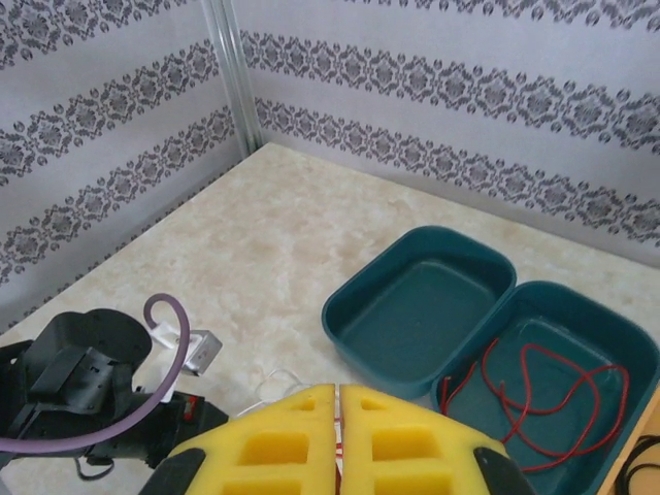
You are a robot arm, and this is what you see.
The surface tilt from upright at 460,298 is 89 degrees.
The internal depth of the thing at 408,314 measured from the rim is 6.4 cm.
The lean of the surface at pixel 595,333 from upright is 8 degrees.
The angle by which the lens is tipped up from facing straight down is 45 degrees.
